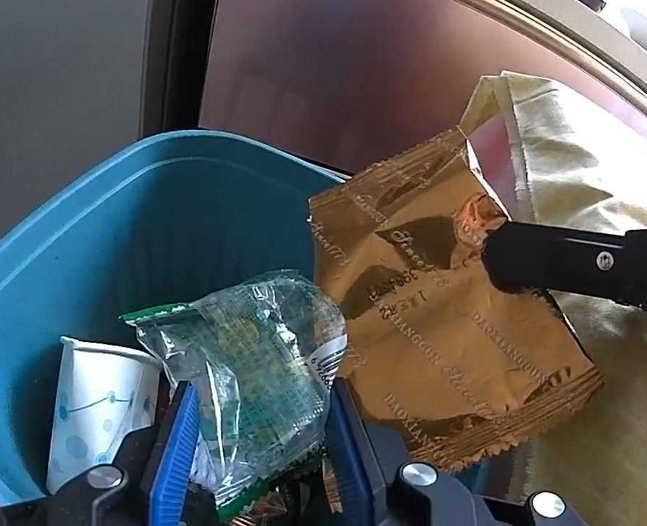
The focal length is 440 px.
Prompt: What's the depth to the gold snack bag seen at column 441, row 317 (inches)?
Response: Approx. 4.9in.

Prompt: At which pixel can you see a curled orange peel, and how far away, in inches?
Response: No curled orange peel in view, so I can't say.

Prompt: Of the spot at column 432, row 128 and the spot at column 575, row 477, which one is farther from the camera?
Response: The spot at column 432, row 128.

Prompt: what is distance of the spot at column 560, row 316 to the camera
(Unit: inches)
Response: Approx. 4.5in.

